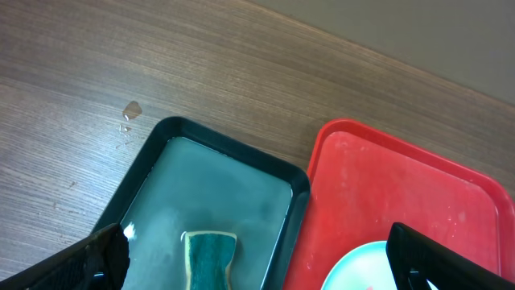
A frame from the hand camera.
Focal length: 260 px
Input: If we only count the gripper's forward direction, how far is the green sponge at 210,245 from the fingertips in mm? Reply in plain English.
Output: Still 121 millimeters.
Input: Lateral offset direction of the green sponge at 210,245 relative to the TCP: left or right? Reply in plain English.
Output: left
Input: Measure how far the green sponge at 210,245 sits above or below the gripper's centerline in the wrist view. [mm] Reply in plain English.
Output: Approximately 134 millimeters down.
